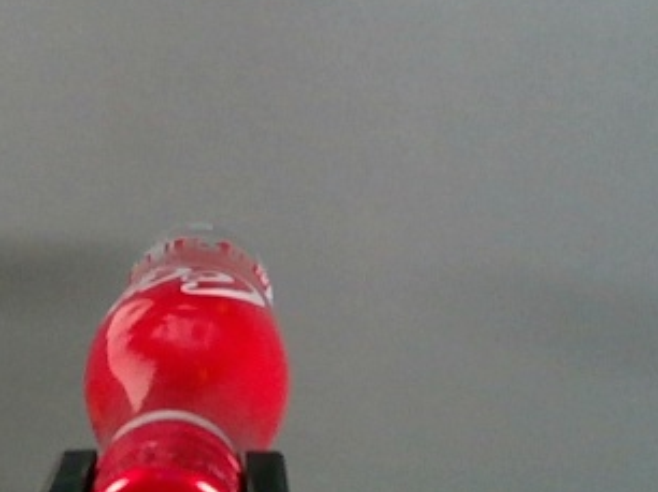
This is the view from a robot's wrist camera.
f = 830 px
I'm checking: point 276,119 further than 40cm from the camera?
Yes.
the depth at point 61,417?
61.5cm.
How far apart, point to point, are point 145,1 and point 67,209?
15.7cm.
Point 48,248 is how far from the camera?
58.1cm.
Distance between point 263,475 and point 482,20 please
48.9cm.
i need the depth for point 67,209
57.5cm.
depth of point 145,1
54.5cm.
